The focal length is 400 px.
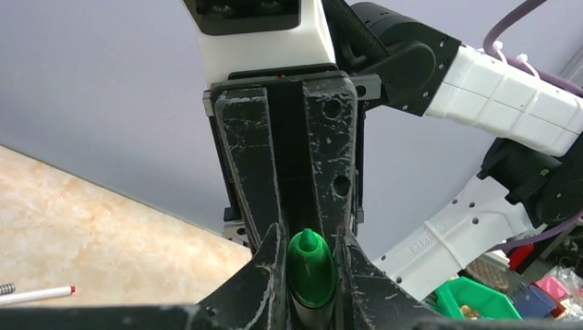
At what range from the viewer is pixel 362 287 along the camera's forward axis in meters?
0.089

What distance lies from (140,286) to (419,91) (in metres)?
0.408

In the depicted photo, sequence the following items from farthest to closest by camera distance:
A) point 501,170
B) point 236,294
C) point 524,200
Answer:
1. point 501,170
2. point 524,200
3. point 236,294

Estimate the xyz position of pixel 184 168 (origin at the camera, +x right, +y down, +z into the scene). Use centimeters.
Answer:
(-18.6, 0.7, 70.7)

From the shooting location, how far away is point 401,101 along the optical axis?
0.271 m

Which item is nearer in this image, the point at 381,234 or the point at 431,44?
the point at 431,44

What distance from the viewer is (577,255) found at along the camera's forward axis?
5.012m

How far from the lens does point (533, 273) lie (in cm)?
408.4

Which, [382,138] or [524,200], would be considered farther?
[382,138]

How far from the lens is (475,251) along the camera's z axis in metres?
0.404

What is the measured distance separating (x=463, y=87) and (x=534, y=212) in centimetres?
17.9

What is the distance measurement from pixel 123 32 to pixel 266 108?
53.7cm

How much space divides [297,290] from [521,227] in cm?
35.9

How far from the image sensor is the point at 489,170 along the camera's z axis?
41.7 centimetres

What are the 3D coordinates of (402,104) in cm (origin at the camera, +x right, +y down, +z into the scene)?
(7.7, -4.1, 27.3)

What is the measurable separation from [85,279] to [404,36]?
0.431 meters

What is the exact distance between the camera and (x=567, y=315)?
310.0 centimetres

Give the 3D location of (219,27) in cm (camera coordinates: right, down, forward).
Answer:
(-2.9, -5.6, 16.6)

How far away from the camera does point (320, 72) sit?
7.24 inches

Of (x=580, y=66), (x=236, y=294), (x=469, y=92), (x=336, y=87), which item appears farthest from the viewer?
(x=580, y=66)

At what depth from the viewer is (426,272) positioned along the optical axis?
412mm

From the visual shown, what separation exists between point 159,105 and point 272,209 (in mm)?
540

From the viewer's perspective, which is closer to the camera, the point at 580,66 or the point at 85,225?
the point at 85,225
